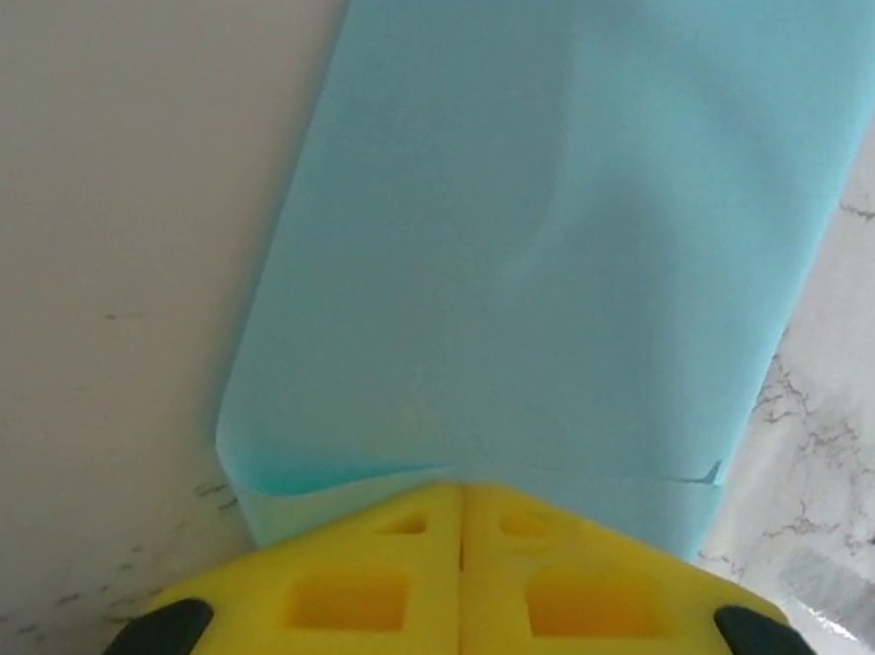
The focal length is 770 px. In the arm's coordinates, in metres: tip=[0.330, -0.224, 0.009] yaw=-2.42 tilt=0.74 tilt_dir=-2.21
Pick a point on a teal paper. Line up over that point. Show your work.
Teal paper: at (624, 32)
Going straight down, the gripper lands at: (462, 524)
Offset right in the image ≈ 0.023 m
Offset up in the image ≈ 0.057 m
Image right, in the arm's axes = (cos(yaw), sin(yaw)) = (cos(-2.42), sin(-2.42)) = (-0.751, -0.661)
Image up, in the arm's axes = (-sin(yaw), cos(yaw)) = (0.661, -0.751)
Move = offset right * image right + offset up * image up = 0.023 * (-0.751, -0.661) + 0.057 * (0.661, -0.751) = (0.020, -0.058) m
New position = tip + move = (0.330, -0.224) + (0.020, -0.058) = (0.350, -0.282) m
Distance to move = sqrt(0.020^2 + (-0.058)^2) = 0.061 m
Lined up to begin with (within 0.02 m)? 0.061 >= 0.02, so no
